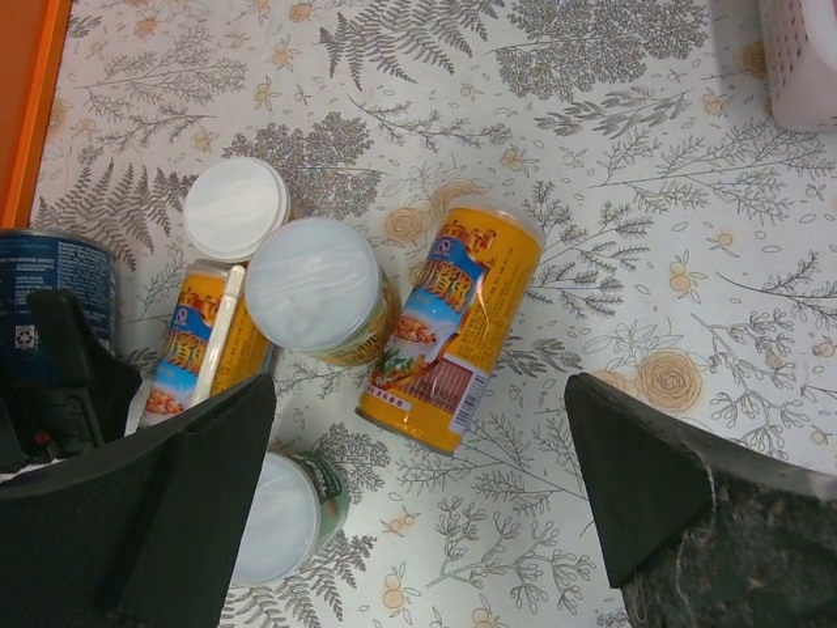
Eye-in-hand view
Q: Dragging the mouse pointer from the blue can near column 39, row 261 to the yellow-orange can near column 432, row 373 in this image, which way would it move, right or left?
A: right
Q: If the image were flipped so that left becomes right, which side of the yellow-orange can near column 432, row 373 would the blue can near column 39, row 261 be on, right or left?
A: right
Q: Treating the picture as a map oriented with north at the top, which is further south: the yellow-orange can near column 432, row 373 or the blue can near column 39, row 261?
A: the yellow-orange can
